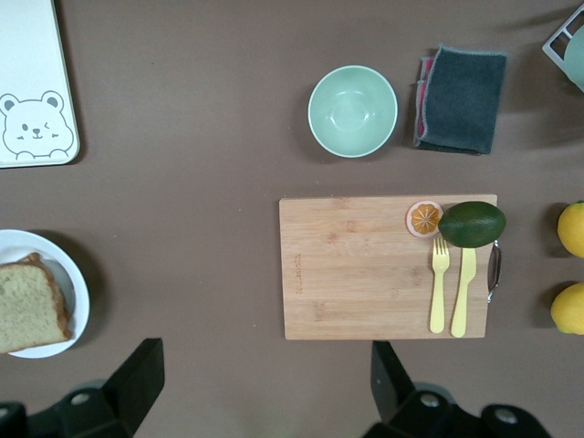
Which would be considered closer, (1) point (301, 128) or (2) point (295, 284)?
(1) point (301, 128)

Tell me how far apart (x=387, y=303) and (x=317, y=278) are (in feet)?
0.400

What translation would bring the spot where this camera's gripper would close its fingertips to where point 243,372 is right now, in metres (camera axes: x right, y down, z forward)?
(-0.080, 0.212, 0.463)

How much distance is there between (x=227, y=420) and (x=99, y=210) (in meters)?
0.440

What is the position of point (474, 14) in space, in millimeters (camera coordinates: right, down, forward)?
(254, -292, 494)

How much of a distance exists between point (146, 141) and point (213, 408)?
0.486m

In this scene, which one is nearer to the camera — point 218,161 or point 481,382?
point 218,161

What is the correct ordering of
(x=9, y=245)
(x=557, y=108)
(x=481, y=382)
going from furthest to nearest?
(x=481, y=382) > (x=9, y=245) > (x=557, y=108)

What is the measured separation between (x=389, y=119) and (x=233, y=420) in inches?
23.09

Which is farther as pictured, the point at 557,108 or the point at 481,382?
the point at 481,382

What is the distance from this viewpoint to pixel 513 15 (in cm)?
49.2

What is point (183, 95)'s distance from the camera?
21.15 inches

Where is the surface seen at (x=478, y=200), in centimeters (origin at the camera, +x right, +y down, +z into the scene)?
(28.1, -3.1, 53.6)

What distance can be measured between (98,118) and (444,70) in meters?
0.525

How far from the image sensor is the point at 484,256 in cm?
54.9

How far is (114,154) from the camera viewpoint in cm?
56.1

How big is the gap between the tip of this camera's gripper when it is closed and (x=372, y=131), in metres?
0.409

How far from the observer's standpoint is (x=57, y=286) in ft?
1.881

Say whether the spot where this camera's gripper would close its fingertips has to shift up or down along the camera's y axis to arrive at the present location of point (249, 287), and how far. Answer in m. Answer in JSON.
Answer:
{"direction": "down", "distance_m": 0.054}

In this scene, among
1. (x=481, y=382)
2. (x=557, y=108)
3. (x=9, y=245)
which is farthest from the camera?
(x=481, y=382)

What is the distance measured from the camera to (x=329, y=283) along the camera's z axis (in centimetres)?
57.2

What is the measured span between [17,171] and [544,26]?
834mm

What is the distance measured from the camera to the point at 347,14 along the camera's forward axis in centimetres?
50.3

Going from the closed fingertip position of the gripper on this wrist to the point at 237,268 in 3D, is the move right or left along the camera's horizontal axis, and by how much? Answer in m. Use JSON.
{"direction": "left", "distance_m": 0.083}

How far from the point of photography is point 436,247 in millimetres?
544

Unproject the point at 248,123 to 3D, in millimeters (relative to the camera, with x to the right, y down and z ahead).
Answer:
(-70, -148, 541)

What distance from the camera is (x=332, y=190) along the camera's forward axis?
0.553 m
